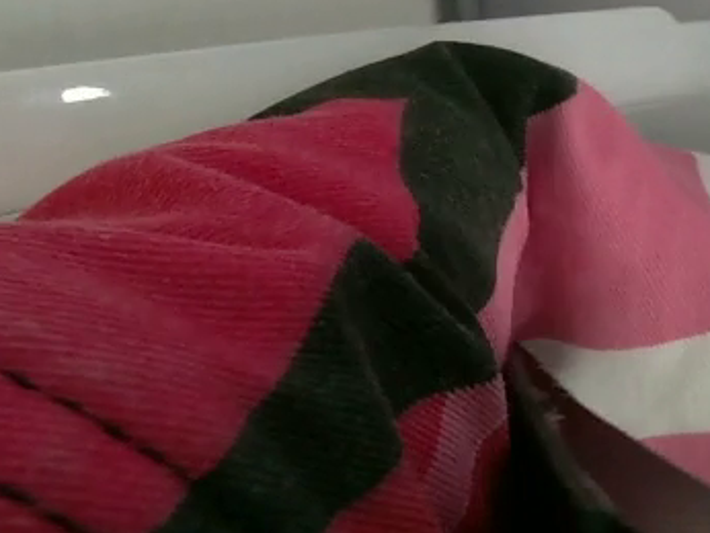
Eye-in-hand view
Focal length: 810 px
[INFO] pixel (637, 197) depth (from camera): 12.4 centimeters
[INFO] the cloth at pixel (208, 304) or pixel (665, 402) farther away: pixel (665, 402)
[INFO] the cloth at pixel (208, 304) to pixel (115, 277) straight line: 0.8 centimeters
[INFO] pixel (680, 503) depth: 7.6 centimeters
[INFO] pixel (150, 312)–pixel (680, 503) distance: 5.2 centimeters
